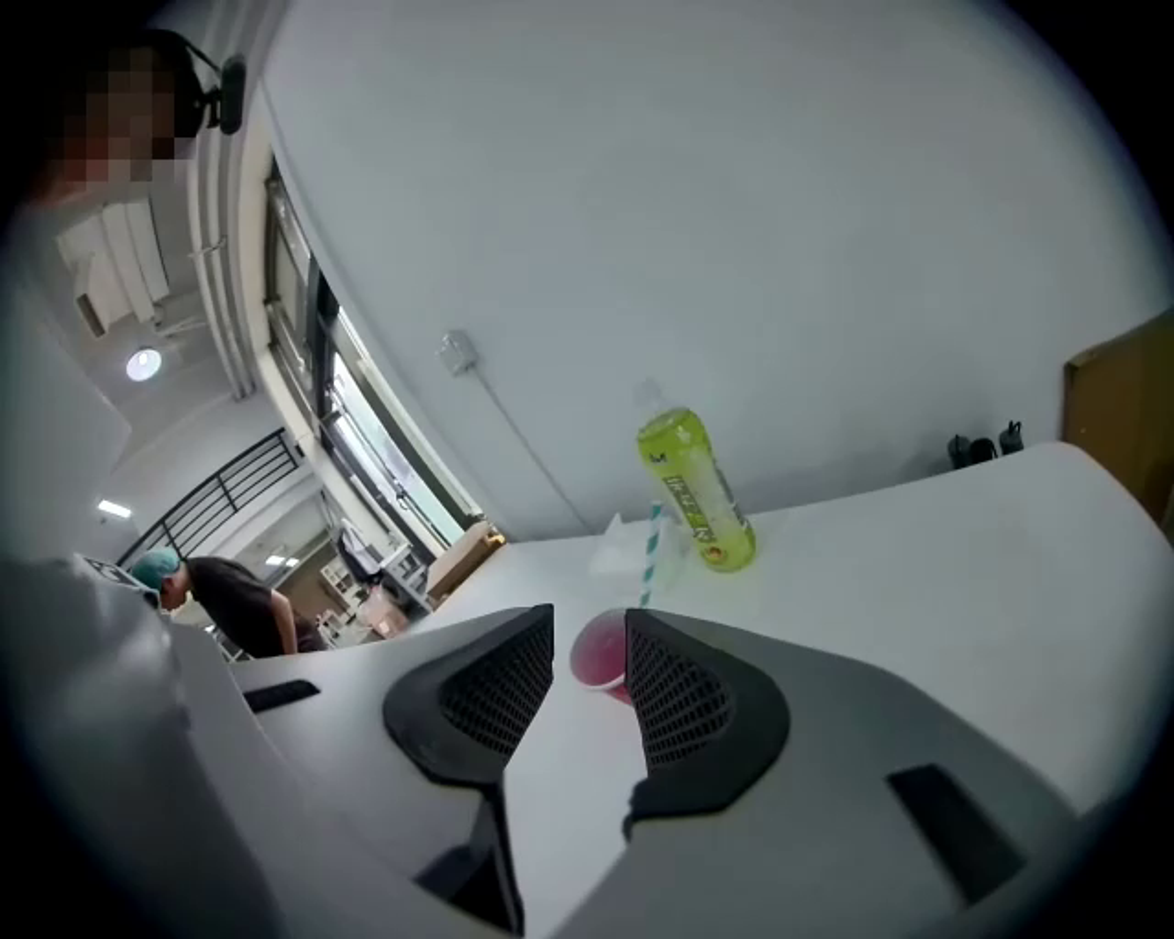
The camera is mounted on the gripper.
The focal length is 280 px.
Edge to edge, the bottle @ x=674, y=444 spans 5.1 cm.
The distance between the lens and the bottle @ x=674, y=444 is 22.5 cm.
